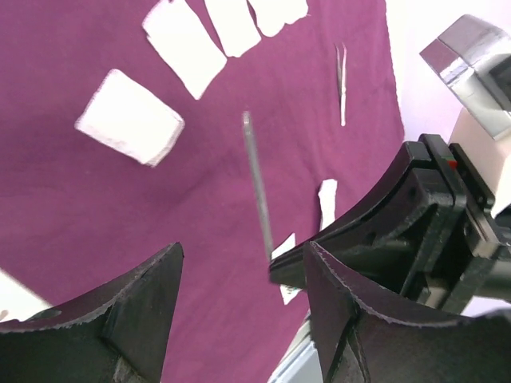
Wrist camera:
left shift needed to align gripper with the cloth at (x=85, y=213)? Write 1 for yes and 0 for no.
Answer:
1
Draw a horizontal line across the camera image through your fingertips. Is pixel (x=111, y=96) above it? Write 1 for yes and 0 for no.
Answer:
1
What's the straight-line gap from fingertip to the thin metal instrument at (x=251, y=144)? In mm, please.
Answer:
201mm
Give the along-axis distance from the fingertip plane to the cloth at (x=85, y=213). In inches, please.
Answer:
2.3in
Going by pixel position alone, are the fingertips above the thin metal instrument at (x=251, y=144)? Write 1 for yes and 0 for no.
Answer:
0
